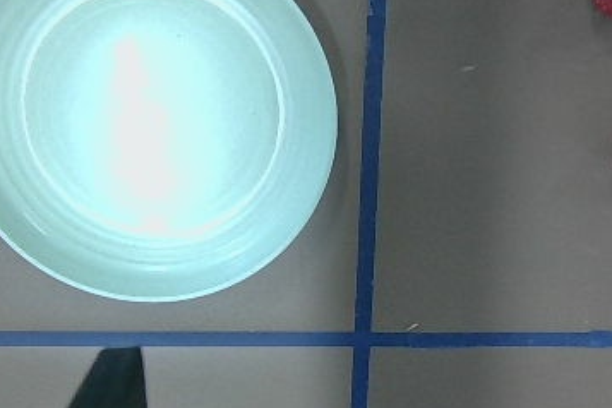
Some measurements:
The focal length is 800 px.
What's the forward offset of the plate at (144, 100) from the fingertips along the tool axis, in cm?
Approx. 26.9 centimetres

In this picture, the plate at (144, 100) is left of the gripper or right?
Left

